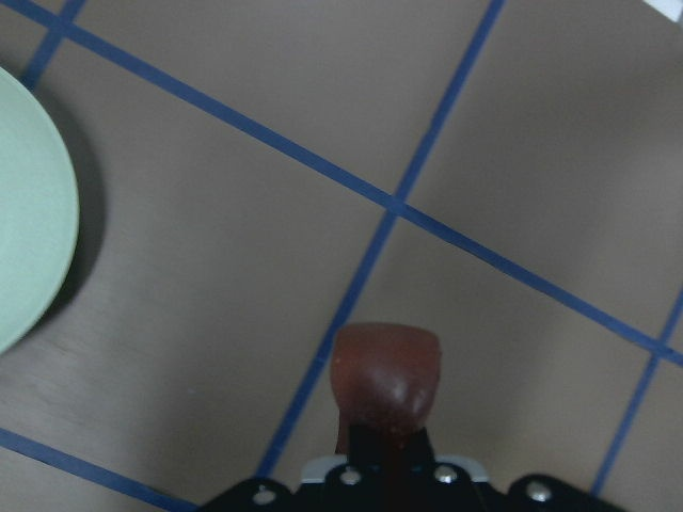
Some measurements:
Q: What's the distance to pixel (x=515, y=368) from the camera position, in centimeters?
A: Maybe 36.2 centimeters.
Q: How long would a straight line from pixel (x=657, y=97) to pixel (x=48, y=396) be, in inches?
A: Approximately 19.0 inches.
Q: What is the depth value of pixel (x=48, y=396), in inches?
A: Estimated at 11.8 inches.
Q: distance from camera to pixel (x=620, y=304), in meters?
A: 0.380 meters or so.
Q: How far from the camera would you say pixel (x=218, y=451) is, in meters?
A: It's roughly 0.320 meters from the lens.
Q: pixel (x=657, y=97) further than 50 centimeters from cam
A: no
